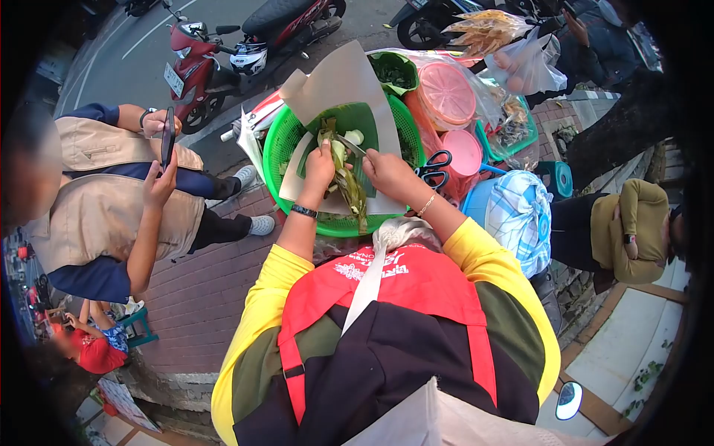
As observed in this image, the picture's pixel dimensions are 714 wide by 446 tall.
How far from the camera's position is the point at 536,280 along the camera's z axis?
22.62 inches

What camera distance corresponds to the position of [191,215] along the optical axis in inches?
22.39

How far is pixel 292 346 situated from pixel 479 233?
0.347 m

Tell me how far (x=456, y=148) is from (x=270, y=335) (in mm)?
557

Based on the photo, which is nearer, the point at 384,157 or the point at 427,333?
the point at 427,333

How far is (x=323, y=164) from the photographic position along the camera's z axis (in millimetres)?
413

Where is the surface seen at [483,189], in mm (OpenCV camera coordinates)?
(326, -78, 496)

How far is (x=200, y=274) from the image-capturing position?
1399mm

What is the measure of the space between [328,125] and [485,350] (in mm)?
486

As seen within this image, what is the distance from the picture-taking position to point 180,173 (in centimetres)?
54.0

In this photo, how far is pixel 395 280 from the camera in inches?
10.45

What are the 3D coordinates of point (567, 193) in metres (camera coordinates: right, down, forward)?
(1.398, -0.182, 0.974)

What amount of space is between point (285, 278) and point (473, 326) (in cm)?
30.3

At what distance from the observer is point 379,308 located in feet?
0.643

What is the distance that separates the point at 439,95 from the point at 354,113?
21.7cm

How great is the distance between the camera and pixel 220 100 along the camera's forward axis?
1.412 meters

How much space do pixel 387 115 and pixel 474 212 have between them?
0.314 meters

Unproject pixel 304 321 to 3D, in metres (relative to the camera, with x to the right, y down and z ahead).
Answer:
(-0.052, 0.107, 0.223)

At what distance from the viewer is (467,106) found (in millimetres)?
472
